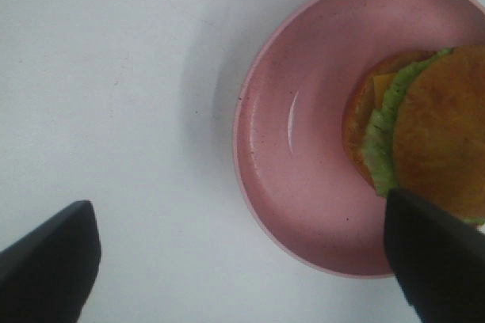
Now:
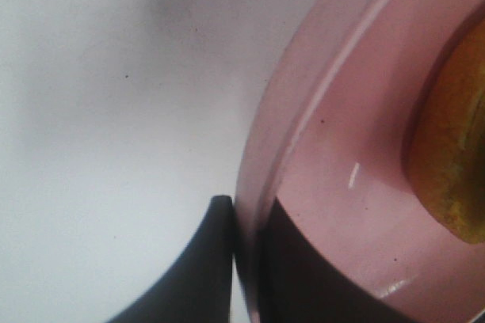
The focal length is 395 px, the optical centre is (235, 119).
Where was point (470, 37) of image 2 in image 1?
[405, 91]
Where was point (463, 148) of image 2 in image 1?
[403, 159]
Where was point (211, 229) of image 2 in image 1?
on the gripper
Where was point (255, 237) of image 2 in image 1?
on the gripper
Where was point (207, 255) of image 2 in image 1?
on the gripper
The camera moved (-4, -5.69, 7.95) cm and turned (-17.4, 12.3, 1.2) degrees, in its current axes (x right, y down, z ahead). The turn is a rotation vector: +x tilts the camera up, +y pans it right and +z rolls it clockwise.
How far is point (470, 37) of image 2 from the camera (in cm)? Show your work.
In image 1: (405, 91)
Lens distortion: small
With the camera's turn undone = (405, 91) rotated by (17.4, -12.3, -1.2) degrees = (317, -33)
Shift in x = 317 − 470 = -153 px
Pixels from centre = 317 − 235 = 82 px
Depth = (focal length × move right − pixels from centre × move ahead) / shift = (395 × (-4) − 82 × 7.95) / (-153) = (-1580 − 651.9) / (-153) = -2231.9 / (-153) = 14.6 cm
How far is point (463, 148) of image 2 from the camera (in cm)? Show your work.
In image 1: (403, 159)
Lens distortion: small
With the camera's turn undone = (403, 159) rotated by (17.4, -12.3, -1.2) degrees = (311, 36)
Shift in x = 311 − 463 = -152 px
Pixels from centre = 311 − 235 = 76 px
Depth = (focal length × move right − pixels from centre × move ahead) / shift = (395 × (-4) − 76 × 7.95) / (-152) = (-1580 − 604.2) / (-152) = -2184.2 / (-152) = 14.4 cm
